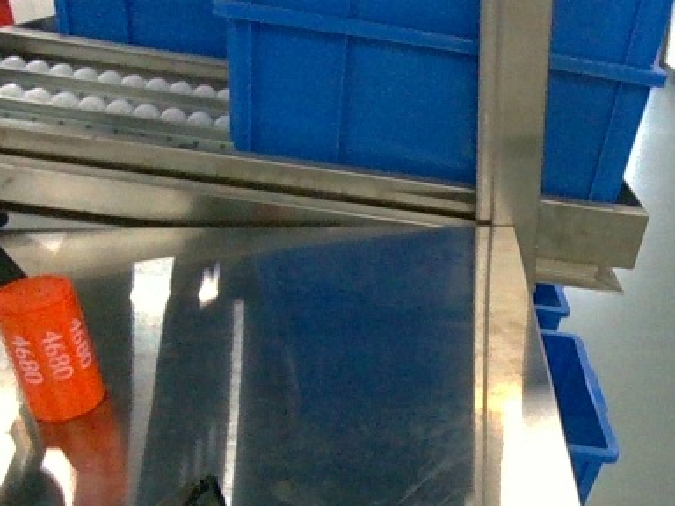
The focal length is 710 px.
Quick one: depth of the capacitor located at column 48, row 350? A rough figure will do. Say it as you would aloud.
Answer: forty-two centimetres
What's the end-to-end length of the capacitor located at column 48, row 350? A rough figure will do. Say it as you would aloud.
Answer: nine centimetres
